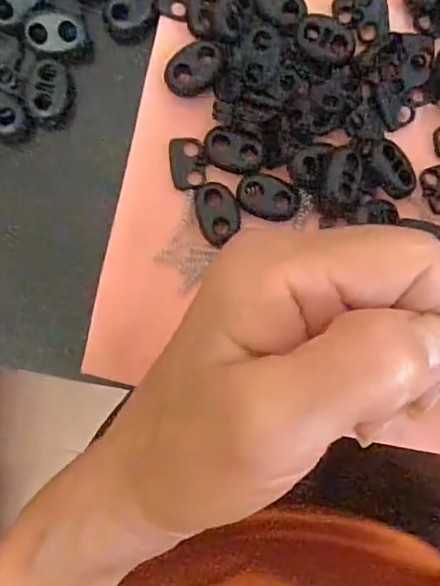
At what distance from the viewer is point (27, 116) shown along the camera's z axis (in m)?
0.206

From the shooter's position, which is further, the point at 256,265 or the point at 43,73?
the point at 43,73

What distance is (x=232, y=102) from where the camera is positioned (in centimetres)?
20.0

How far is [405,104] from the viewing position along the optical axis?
0.672 feet

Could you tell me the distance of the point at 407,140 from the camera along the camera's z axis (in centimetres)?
20.5

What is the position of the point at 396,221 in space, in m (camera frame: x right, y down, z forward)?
(0.063, -0.025, 0.200)

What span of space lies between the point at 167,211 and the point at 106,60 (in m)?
0.057

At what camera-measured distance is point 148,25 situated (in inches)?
8.23

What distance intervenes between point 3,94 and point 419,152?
0.147 meters

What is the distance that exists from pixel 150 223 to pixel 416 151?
0.326 ft

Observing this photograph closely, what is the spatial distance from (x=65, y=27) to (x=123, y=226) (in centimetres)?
7.1

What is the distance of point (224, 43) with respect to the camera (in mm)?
200

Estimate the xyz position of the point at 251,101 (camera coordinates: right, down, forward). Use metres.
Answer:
(0.011, -0.065, 0.199)

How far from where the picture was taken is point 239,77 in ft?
0.653

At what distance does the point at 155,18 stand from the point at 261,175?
0.066 m

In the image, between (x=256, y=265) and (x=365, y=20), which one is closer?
(x=256, y=265)

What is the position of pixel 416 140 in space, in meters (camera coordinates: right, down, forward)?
(0.071, -0.055, 0.205)

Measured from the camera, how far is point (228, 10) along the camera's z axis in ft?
0.665

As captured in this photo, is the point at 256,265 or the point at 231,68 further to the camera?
the point at 231,68

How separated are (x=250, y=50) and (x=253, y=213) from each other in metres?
0.054

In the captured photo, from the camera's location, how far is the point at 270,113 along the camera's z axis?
0.654 feet
